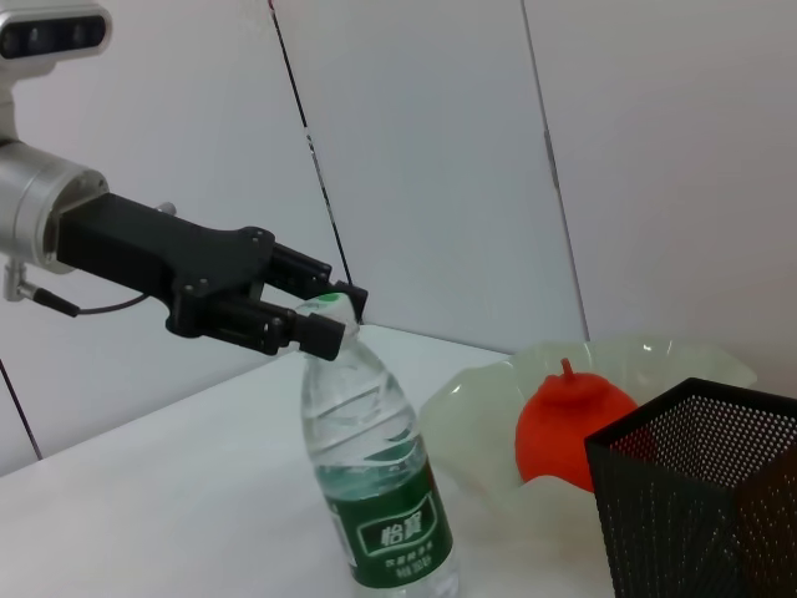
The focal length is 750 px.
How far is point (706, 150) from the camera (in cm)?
49.1
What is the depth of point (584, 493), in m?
0.39
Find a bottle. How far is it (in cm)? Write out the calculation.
Pixel: (375, 479)
Opposite edges: (314, 469), (422, 436)
Size in pixels = sqrt((422 - 314)^2 + (469 - 436)^2) = 113 px
Real size: about 5.8 cm
Depth = focal length * real size / size in pixels = 750 * 5.8 / 113 = 38.5 cm
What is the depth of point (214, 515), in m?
0.58
